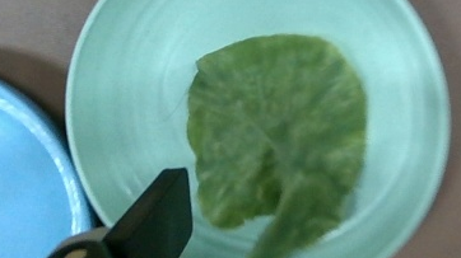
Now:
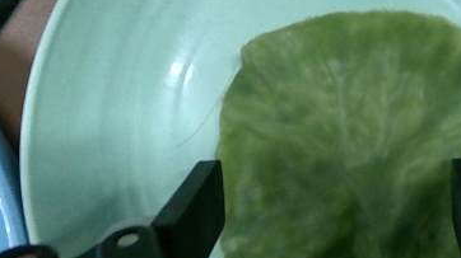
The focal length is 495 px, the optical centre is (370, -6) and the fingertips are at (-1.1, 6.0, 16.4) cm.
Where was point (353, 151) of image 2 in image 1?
[269, 119]
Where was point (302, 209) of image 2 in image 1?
[241, 153]
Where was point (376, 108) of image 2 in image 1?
[282, 92]
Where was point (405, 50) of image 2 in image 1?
[298, 56]
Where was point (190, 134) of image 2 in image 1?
[170, 112]
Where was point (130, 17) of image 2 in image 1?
[123, 43]
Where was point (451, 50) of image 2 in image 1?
[325, 55]
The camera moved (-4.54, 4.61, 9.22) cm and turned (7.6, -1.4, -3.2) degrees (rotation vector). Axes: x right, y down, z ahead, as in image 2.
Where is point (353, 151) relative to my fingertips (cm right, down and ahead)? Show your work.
Match in image 1: (269, 119)
Lens distortion: small
Corrected for the turn = (269, 119) rotated by (-7.6, 1.4, 3.2) degrees = (269, 185)
Parallax in x = 269 − 353 = -84 px
Pixels from centre = 269 − 370 = -101 px
Depth = (focal length × move right − pixels from centre × move ahead) ÷ parallax = (495 × (-4.54) − (-101) × 9.22) ÷ (-84) = (-2247.3 − (-931.22)) ÷ (-84) = -1316.08 ÷ (-84) = 15.7 cm
Right of the camera = (x − centre x) × depth ÷ focal length = (353 − 370) × 15.7 ÷ 495 = -0.5 cm
Down from the camera = (y − centre y) × depth ÷ focal length = (151 − (-6)) × 15.7 ÷ 495 = 5.0 cm
From the fingertips = (right, down, depth) − fingertips = (-0.5, 5.0, 15.7) − (-1.1, 6.0, 16.4) = (0.6, -1.0, -0.7) cm
Would closing now pinch that exact spot? maybe
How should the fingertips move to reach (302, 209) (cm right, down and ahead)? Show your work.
Match in image 1: (241, 153)
Lens distortion: small
Corrected for the turn = (241, 153) rotated by (-7.6, 1.4, 3.2) degrees = (236, 220)
Parallax in x = 236 − 302 = -66 px
Pixels from centre = 236 − 370 = -134 px
Depth = (focal length × move right − pixels from centre × move ahead) ÷ parallax = (495 × (-4.54) − (-134) × 9.22) ÷ (-66) = (-2247.3 − (-1235.48)) ÷ (-66) = -1011.82 ÷ (-66) = 15.3 cm
Right of the camera = (x − centre x) × depth ÷ focal length = (302 − 370) × 15.3 ÷ 495 = -2.1 cm
Down from the camera = (y − centre y) × depth ÷ focal length = (209 − (-6)) × 15.3 ÷ 495 = 6.6 cm
From the fingertips = (right, down, depth) − fingertips = (-2.1, 6.6, 15.3) − (-1.1, 6.0, 16.4) = (-1.0, 0.6, -1.1) cm
Would closing now pinch that exact spot? yes
